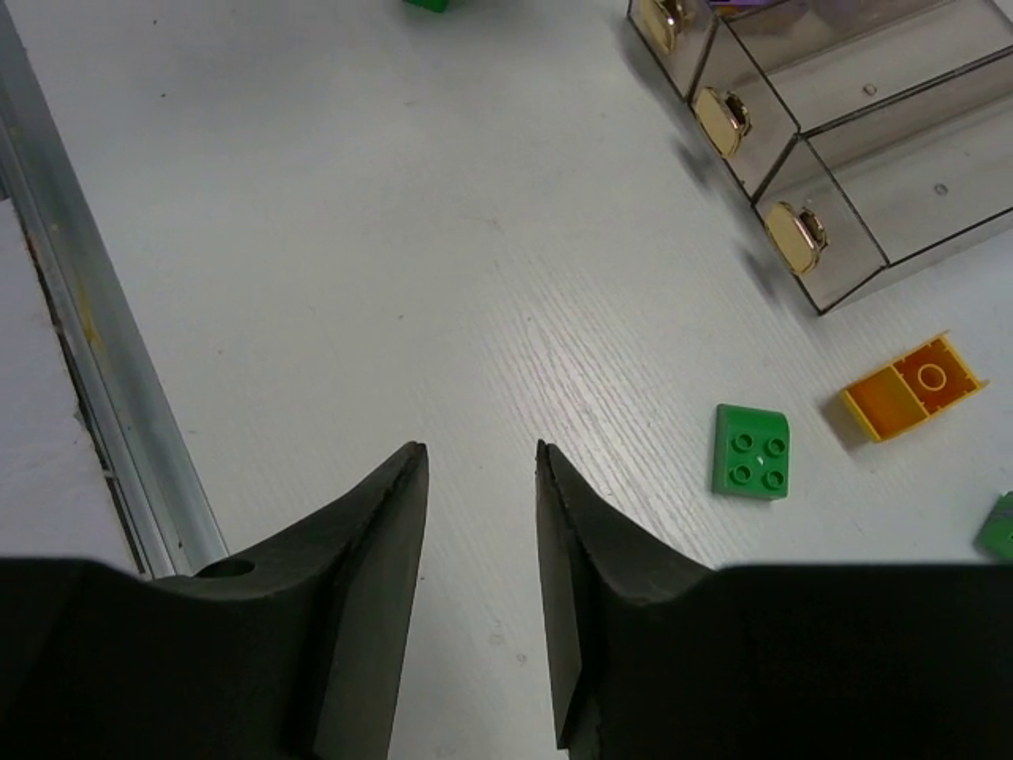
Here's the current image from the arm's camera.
Judging by eye, the green brick seen at x=751, y=439 is 30.6 centimetres from the camera.
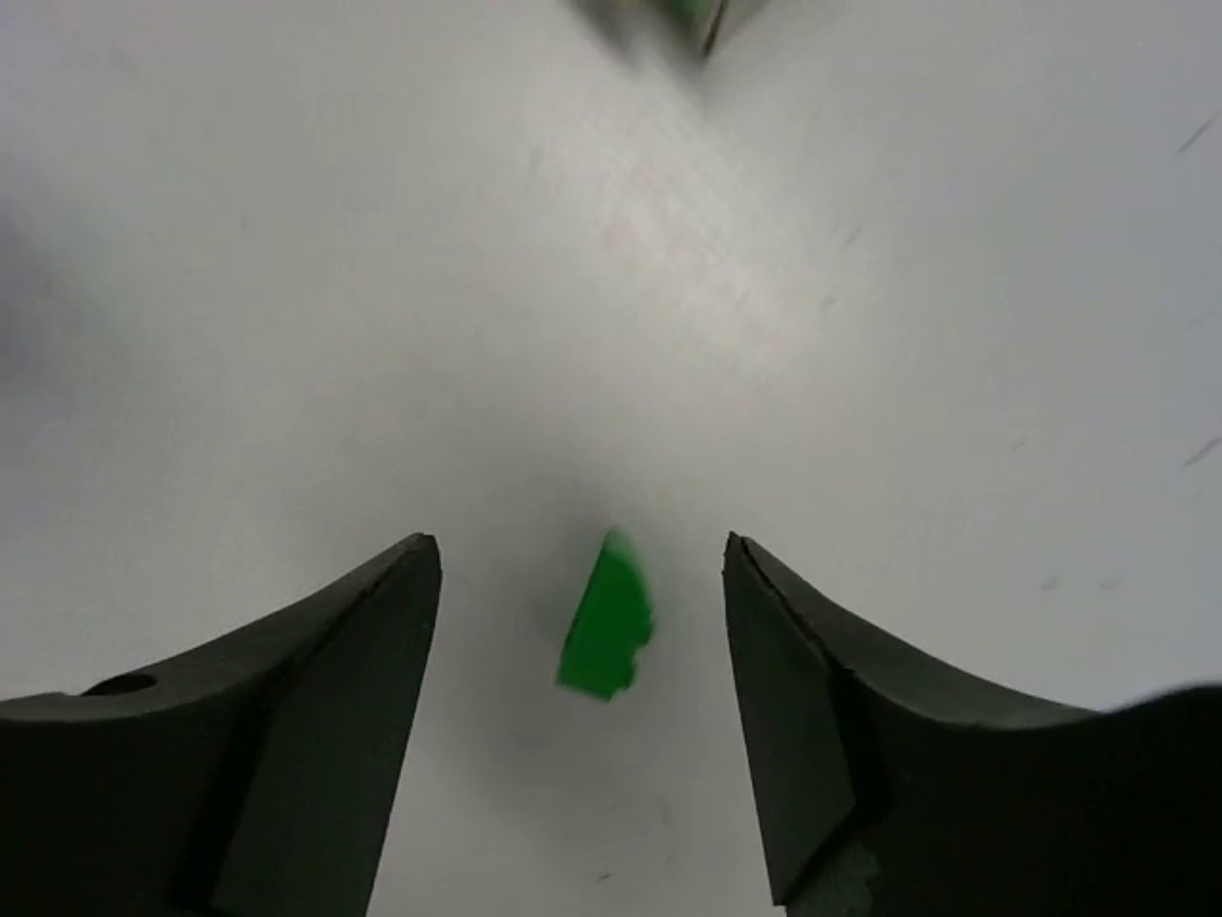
Judging by eye, the green lego seen at x=613, y=621 is 24.0 centimetres from the camera.
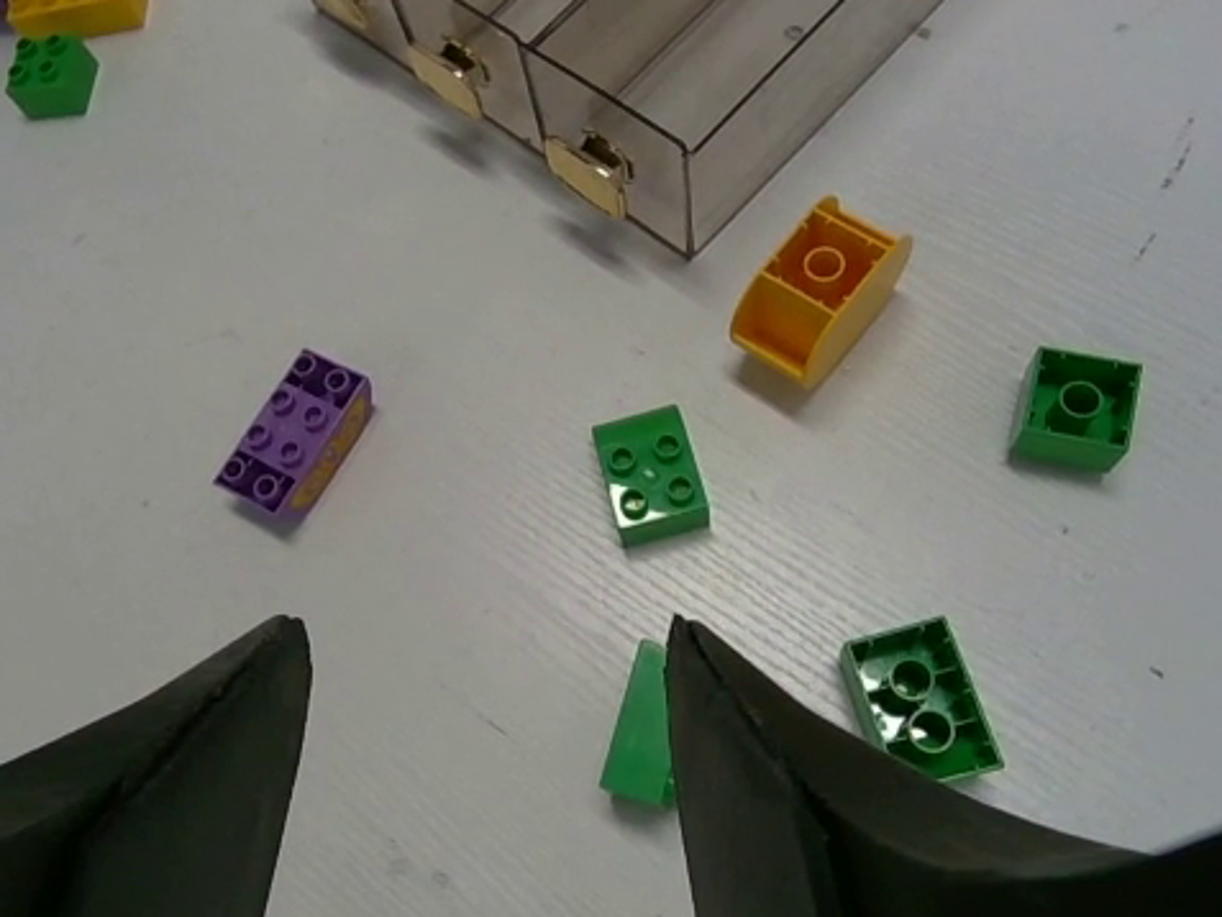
Judging by eye, the green brick seen at x=644, y=452 is 34.5 centimetres from the camera.
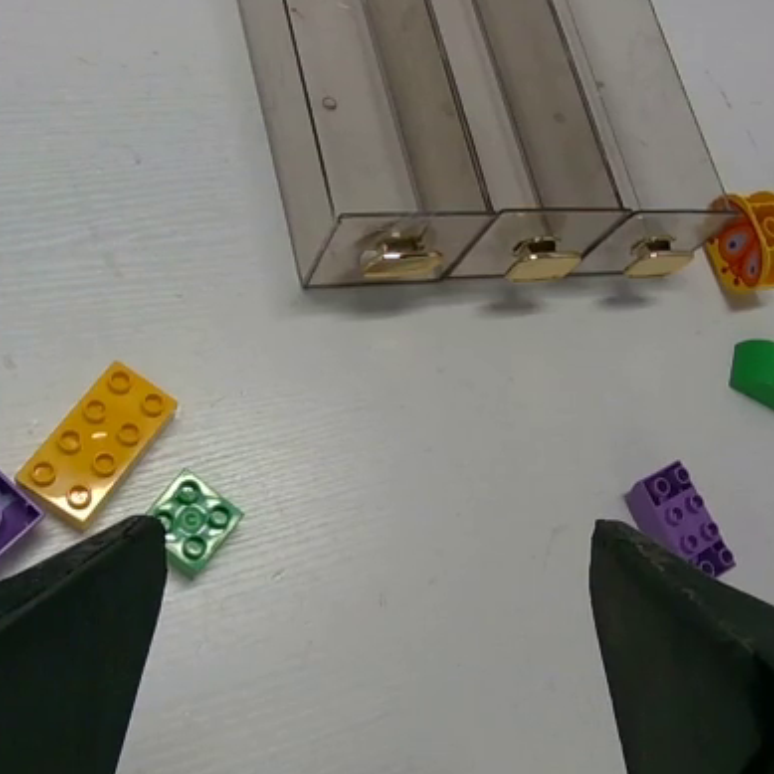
Judging by eye, the green lego seen at x=767, y=371 is 46.5 centimetres from the camera.
